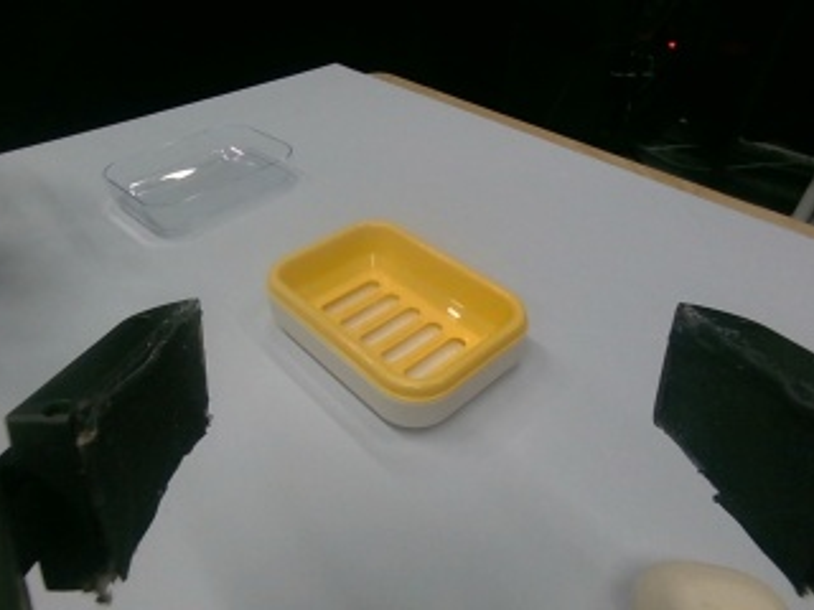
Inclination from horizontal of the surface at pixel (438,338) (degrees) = 1
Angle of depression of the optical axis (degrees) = 40
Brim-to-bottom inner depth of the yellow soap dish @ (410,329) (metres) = 0.026
